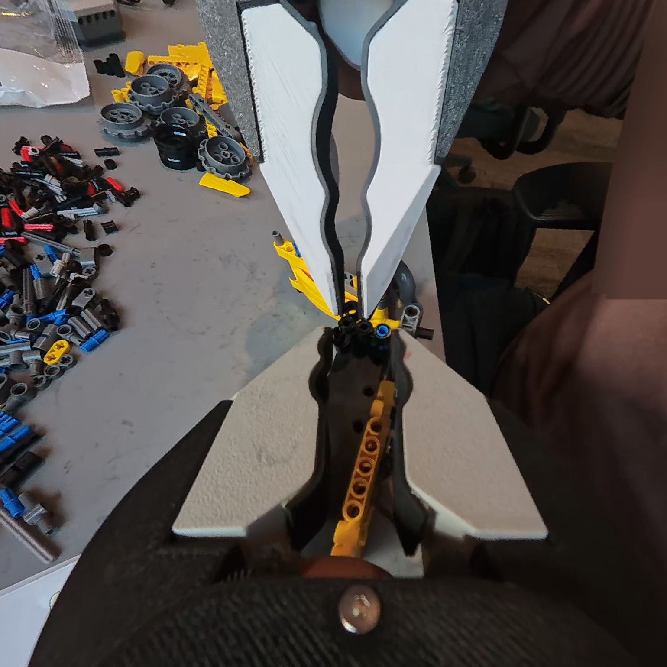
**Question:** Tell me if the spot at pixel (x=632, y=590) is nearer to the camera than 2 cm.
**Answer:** No

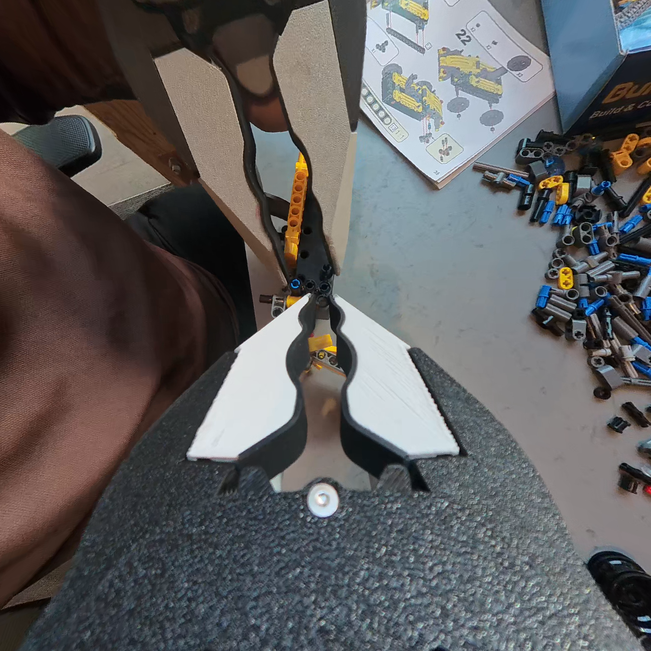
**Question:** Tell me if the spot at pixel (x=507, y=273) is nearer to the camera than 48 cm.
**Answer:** Yes

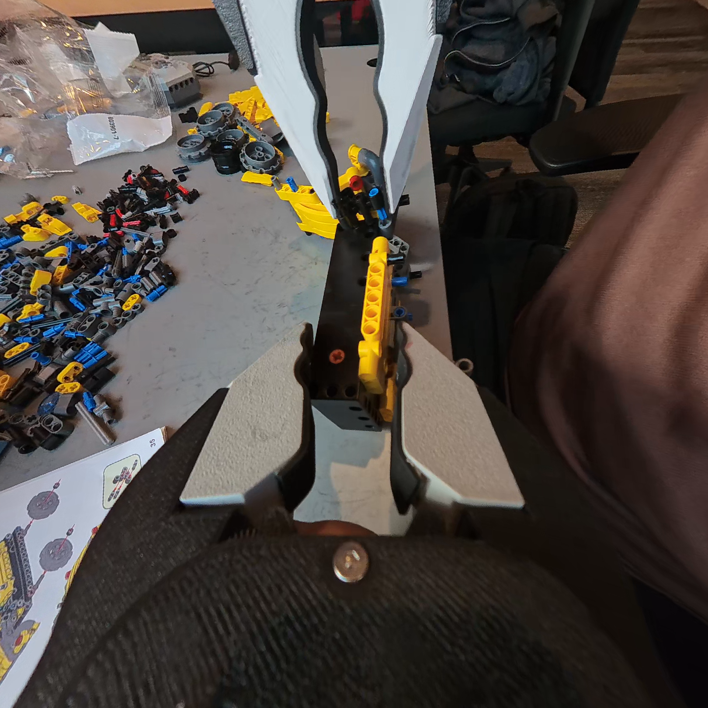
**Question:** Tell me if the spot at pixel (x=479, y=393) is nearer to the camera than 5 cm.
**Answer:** No

